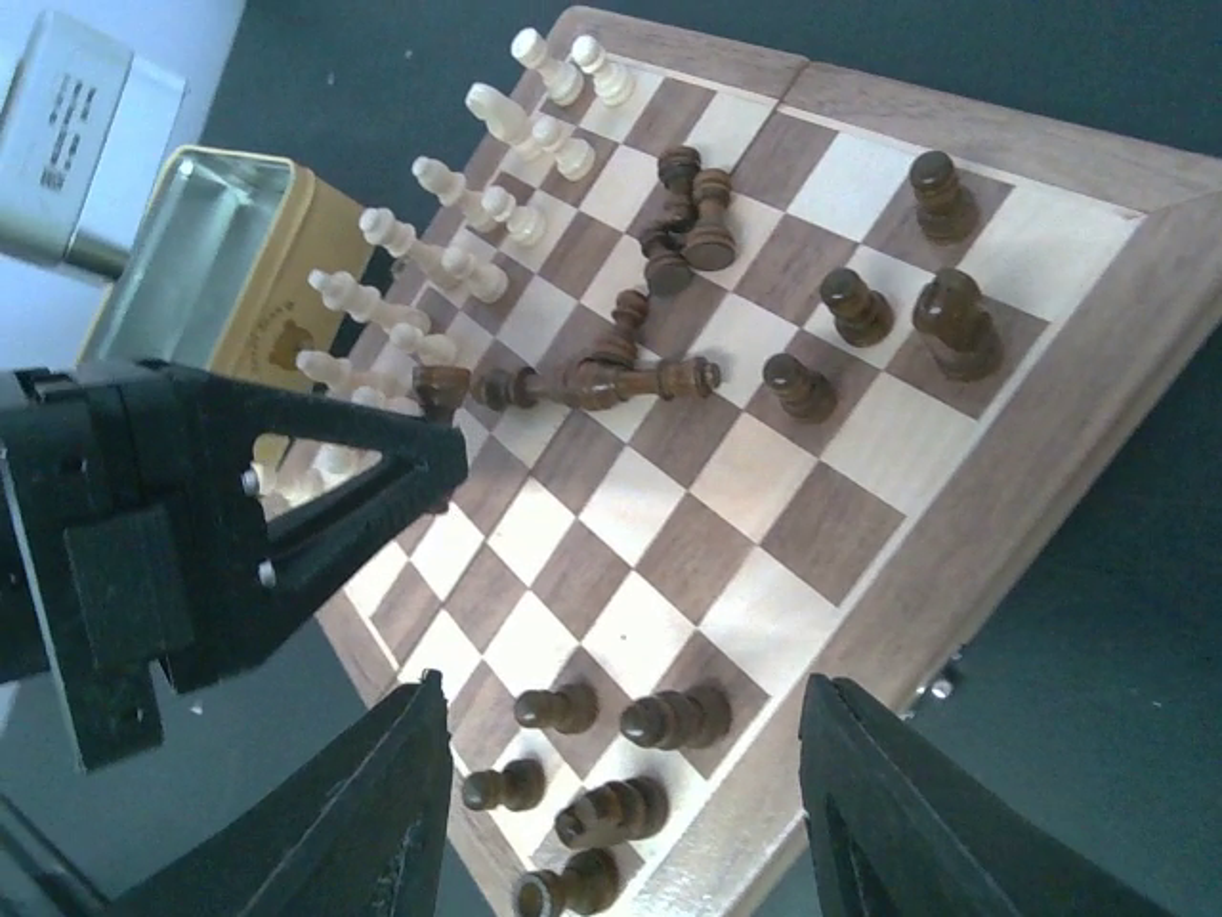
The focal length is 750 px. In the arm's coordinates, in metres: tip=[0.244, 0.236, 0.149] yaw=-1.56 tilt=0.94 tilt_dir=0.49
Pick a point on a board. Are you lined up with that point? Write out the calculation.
Board: at (634, 549)
Going straight down, the gripper lands at: (871, 724)
Gap right in the picture ~ -0.069 m
Gap up in the picture ~ 0.054 m
Picture right, in the arm's axes = (cos(yaw), sin(yaw)) = (cos(-1.56), sin(-1.56)) = (0.011, -1.000)
Picture up, in the arm's axes = (-sin(yaw), cos(yaw)) = (1.000, 0.011)
Move = gap right * picture right + gap up * picture up = -0.069 * (0.011, -1.000) + 0.054 * (1.000, 0.011) = (0.053, 0.070) m
Goal = tip + move = (0.244, 0.236) + (0.053, 0.070) = (0.297, 0.306) m
Length of the move = sqrt(0.053**2 + 0.070**2) = 0.088 m
Lined up (within 0.02 m)? 0.088 >= 0.02, so no
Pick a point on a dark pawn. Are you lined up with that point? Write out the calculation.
Dark pawn: at (669, 721)
Going straight down, the gripper lands at: (871, 724)
Gap right in the picture ~ -0.041 m
Gap up in the picture ~ 0.001 m
Picture right, in the arm's axes = (cos(yaw), sin(yaw)) = (cos(-1.56), sin(-1.56)) = (0.011, -1.000)
Picture up, in the arm's axes = (-sin(yaw), cos(yaw)) = (1.000, 0.011)
Move = gap right * picture right + gap up * picture up = -0.041 * (0.011, -1.000) + 0.001 * (1.000, 0.011) = (0.001, 0.041) m
Goal = tip + move = (0.244, 0.236) + (0.001, 0.041) = (0.245, 0.277) m
Length of the move = sqrt(0.001**2 + 0.041**2) = 0.041 m
Lined up (within 0.02 m)? 0.041 >= 0.02, so no
